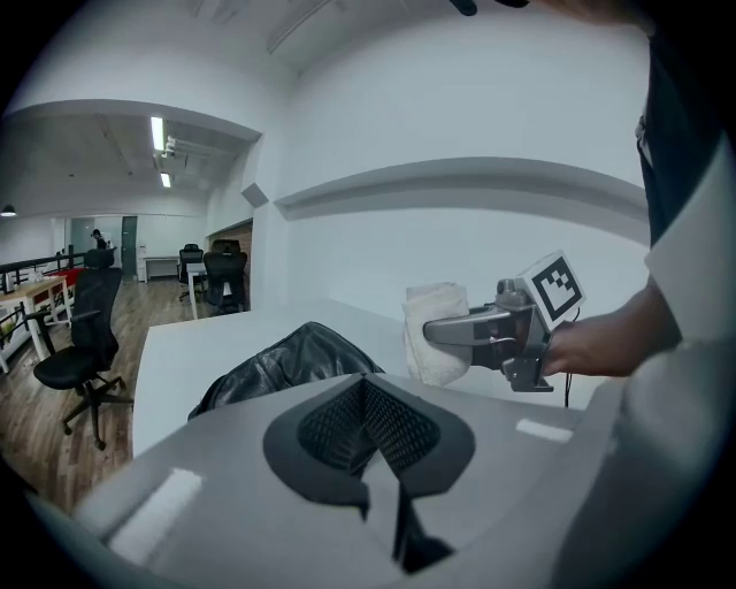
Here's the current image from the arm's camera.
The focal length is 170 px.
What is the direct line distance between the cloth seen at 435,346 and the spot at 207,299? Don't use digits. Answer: Two thousand four hundred eighty millimetres.
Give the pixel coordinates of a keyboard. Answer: No keyboard in this image.
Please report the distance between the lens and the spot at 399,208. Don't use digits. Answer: Eight hundred fifty-one millimetres.
